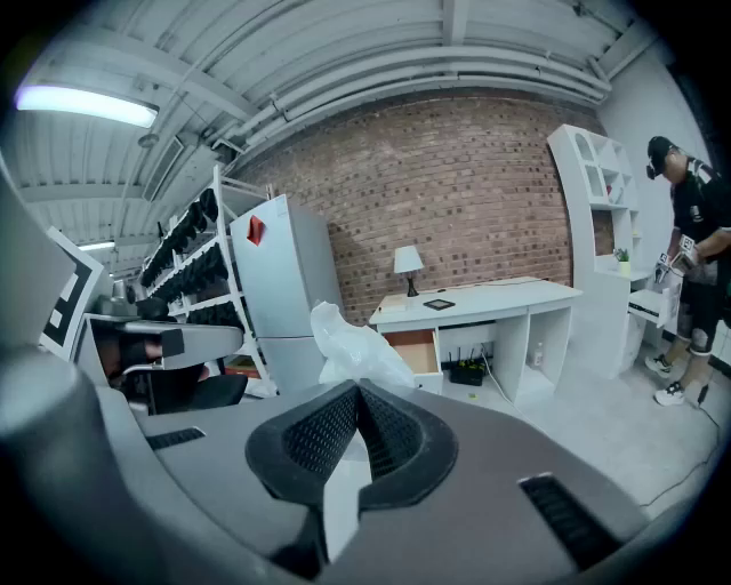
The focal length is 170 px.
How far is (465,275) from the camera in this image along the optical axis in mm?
1266

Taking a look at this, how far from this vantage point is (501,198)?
1.060m

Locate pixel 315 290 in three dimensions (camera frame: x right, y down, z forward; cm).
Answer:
(-30.8, -1.5, 107.2)

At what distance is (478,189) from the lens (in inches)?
43.14

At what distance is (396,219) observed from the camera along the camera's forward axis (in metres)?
1.303

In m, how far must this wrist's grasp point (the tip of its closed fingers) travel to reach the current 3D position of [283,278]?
0.966

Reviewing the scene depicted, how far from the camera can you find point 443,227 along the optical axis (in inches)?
48.52

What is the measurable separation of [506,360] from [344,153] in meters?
2.054

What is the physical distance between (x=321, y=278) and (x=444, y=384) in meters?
1.268

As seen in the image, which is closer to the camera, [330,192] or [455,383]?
[455,383]

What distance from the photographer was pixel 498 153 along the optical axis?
3.188 ft

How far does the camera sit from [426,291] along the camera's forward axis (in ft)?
4.247

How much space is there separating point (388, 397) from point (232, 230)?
135.7 cm

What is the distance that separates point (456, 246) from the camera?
1238 mm

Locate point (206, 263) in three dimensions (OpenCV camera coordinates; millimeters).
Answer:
(-1121, -211, 965)

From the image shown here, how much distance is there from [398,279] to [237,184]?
60.30 inches

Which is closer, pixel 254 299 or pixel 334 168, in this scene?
pixel 254 299

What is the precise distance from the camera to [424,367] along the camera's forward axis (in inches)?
33.47

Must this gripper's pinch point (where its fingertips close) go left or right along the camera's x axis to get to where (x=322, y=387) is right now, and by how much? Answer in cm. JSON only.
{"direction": "left", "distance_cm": 1.8}

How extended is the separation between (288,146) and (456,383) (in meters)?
2.649

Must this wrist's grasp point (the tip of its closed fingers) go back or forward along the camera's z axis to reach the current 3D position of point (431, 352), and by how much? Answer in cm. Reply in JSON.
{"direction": "forward", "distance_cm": 79.9}

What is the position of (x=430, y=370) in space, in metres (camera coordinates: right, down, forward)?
(0.339, 0.402, 0.820)

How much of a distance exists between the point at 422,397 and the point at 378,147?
1.684m

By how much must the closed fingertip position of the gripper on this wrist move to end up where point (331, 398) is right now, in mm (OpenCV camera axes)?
(-10, 1, -26)

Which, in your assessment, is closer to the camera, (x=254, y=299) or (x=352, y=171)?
(x=254, y=299)

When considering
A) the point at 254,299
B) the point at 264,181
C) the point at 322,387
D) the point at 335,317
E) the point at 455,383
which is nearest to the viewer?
the point at 322,387

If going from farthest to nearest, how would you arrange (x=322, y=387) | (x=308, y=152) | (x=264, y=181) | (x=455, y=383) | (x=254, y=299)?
(x=264, y=181), (x=308, y=152), (x=455, y=383), (x=254, y=299), (x=322, y=387)
